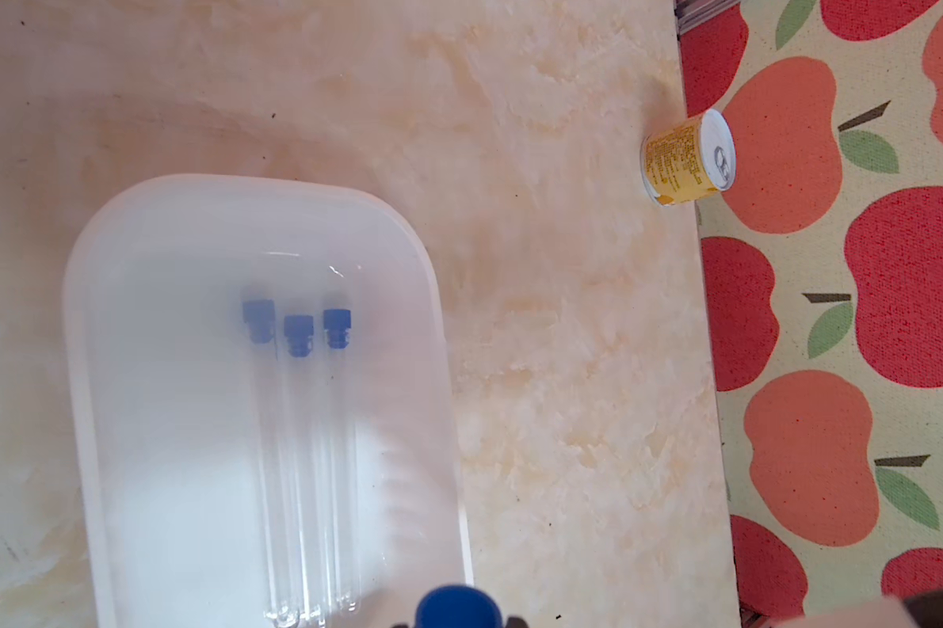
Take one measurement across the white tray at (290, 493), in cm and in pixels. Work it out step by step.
Physical size ≈ 16.3 cm
Endpoints: (86, 517), (457, 474)
Size in pixels = √((457 − 86)² + (517 − 474)²) = 373 px
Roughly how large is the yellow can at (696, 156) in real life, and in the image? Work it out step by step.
Physical size ≈ 9.1 cm
Endpoints: (643, 174), (733, 144)
Size in pixels = √((733 − 643)² + (174 − 144)²) = 95 px
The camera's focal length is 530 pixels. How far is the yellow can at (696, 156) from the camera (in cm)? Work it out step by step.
Distance from the camera = focal length × physical size ÷ size in pixels = 530 × 9.1 ÷ 95 = 50.8 cm
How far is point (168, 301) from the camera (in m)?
0.256
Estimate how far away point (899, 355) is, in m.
0.554
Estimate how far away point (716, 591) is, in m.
0.584
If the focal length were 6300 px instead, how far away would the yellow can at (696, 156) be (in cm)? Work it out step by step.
Distance from the camera = focal length × physical size ÷ size in pixels = 6300 × 9.1 ÷ 95 = 603.5 cm
